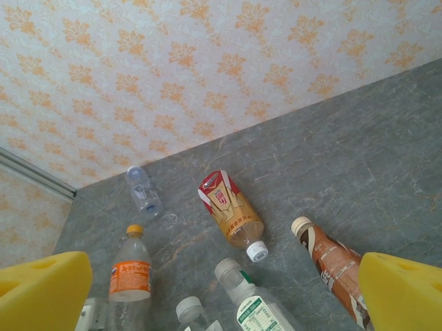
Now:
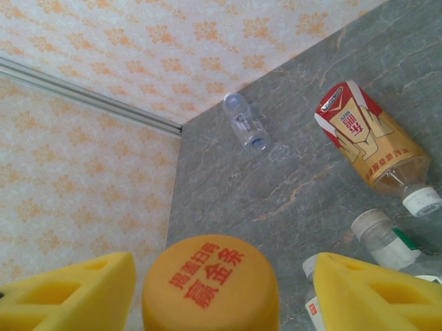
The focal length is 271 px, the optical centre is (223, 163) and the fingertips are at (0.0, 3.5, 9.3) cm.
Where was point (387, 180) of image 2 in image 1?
[238, 236]
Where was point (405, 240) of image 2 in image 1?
[246, 277]
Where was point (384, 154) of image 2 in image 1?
[237, 218]
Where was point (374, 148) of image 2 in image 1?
[232, 214]
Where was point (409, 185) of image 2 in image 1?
[250, 240]
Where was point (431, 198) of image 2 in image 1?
[261, 247]
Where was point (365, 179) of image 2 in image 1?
[226, 236]
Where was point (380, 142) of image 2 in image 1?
[236, 210]
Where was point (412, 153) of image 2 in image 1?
[253, 219]
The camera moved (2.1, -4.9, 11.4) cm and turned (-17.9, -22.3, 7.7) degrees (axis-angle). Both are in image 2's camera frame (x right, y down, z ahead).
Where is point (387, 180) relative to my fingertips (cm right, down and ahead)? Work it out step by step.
Same point in image 1: (238, 236)
Lens distortion: small
Corrected for the turn = (238, 236) rotated by (17.9, 22.3, -7.7) degrees = (355, 141)
Disparity in y = 141 - 180 = -39 px
Pixels from centre = 141 - 163 = -22 px
Depth = (focal length · move down - pixels from centre · move ahead) / disparity = (271 · (-4.9) - (-22) · 11.4) / (-39) = (-1327.9 - (-250.8)) / (-39) = -1077.1 / (-39) = 27.6 cm
Right of the camera ≈ 16.9 cm
Down from the camera ≈ 1.8 cm
From the fingertips = (right, down, depth) - fingertips = (16.9, 1.8, 27.6) - (0.0, 3.5, 9.3) = (16.9, -1.7, 18.3) cm
If I closed now, would that point be between the fingertips? no
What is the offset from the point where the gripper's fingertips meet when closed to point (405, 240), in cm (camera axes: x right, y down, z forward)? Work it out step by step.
Same point in image 1: (246, 277)
Lens distortion: small
Corrected for the turn = (246, 277) rotated by (17.9, 22.3, -7.7) degrees = (367, 182)
Disparity in y = 182 - 240 = -58 px
Pixels from centre = 182 - 163 = 19 px
Depth = (focal length · move down - pixels from centre · move ahead) / disparity = (271 · (-4.9) - 19 · 11.4) / (-58) = (-1327.9 - 216.6) / (-58) = -1544.5 / (-58) = 26.6 cm
Right of the camera ≈ 18.0 cm
Down from the camera ≈ 7.7 cm
From the fingertips = (right, down, depth) - fingertips = (18.0, 7.7, 26.6) - (0.0, 3.5, 9.3) = (18.0, 4.2, 17.3) cm
If I closed now, would that point be between the fingertips? no
